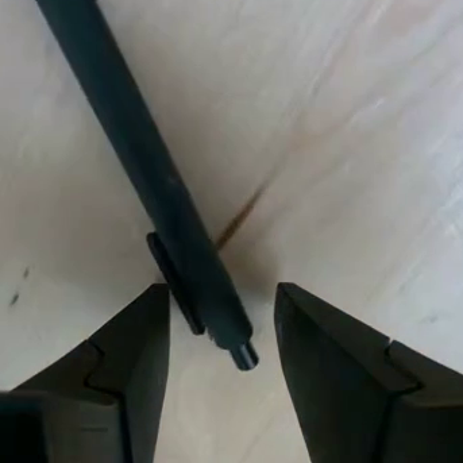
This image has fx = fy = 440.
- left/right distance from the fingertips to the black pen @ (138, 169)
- left 17 mm
